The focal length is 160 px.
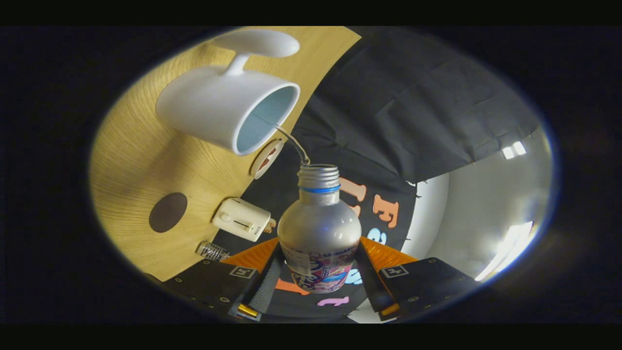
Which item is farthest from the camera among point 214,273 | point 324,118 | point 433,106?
point 324,118

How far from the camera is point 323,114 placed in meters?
0.832

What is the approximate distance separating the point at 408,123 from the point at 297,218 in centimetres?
88.8

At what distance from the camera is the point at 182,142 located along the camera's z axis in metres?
0.132

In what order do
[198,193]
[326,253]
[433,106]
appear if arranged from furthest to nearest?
1. [433,106]
2. [198,193]
3. [326,253]

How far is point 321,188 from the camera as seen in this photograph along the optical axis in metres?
0.101

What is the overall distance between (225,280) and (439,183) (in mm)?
2162

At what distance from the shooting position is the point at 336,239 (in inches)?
3.84

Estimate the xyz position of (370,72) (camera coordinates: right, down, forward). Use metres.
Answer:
(0.237, -0.540, 0.502)

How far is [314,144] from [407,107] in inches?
25.39

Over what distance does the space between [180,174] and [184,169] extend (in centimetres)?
1.1

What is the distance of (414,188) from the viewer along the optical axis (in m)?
1.301

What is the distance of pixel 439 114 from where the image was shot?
1.870 feet

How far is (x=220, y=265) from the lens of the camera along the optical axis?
0.072 meters

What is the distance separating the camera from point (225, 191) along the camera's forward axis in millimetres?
436

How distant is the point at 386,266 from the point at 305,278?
0.226 feet

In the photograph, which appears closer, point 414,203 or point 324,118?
point 324,118

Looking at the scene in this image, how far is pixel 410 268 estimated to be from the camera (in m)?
0.069

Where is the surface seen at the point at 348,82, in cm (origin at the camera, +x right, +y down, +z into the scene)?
(15.1, -52.0, 58.9)

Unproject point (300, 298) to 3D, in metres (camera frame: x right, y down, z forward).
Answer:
(-0.091, 0.796, 0.694)

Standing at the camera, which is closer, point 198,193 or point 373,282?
point 373,282

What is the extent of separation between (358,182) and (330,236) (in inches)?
42.04

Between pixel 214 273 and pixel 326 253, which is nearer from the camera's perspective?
pixel 214 273
